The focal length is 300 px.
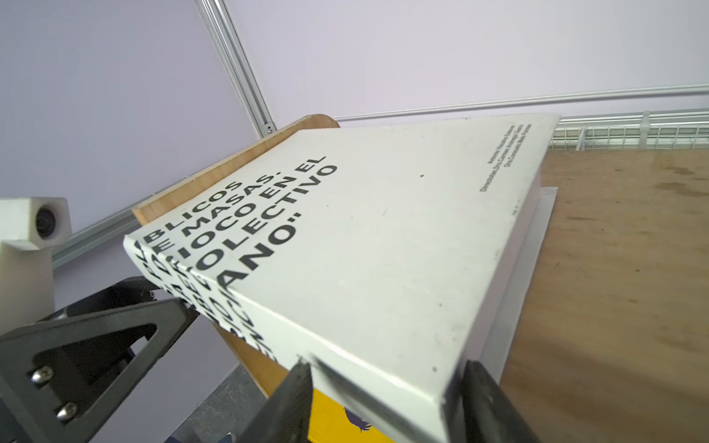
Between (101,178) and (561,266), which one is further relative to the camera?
(101,178)

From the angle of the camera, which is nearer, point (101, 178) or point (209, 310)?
point (209, 310)

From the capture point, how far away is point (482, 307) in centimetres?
8.0

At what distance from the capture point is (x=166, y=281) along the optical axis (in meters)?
0.19

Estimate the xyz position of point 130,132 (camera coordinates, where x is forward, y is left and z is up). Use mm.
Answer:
(593, 403, 153)

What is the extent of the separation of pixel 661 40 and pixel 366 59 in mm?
362

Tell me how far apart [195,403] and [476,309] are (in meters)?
0.81

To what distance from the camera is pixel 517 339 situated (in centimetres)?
11.1

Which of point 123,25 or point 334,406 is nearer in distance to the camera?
point 334,406

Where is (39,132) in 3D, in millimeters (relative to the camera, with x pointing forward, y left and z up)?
(516, 480, 129)

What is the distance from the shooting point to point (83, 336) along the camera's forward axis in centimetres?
17.7

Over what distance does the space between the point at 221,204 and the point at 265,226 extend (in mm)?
62

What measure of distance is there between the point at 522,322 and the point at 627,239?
0.226ft

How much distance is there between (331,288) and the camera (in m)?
0.10

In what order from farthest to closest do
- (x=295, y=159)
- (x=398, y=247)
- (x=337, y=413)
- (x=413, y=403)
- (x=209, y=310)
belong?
1. (x=337, y=413)
2. (x=295, y=159)
3. (x=209, y=310)
4. (x=398, y=247)
5. (x=413, y=403)

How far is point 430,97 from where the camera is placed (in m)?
0.44

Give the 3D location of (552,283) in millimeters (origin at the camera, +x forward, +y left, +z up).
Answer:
(125, -87, -25)

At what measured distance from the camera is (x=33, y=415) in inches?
6.59

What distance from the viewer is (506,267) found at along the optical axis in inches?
3.86

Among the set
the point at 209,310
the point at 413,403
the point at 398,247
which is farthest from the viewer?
the point at 209,310

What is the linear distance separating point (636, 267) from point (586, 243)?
22 millimetres

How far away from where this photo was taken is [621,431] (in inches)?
3.13

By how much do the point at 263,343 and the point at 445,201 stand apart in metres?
0.09
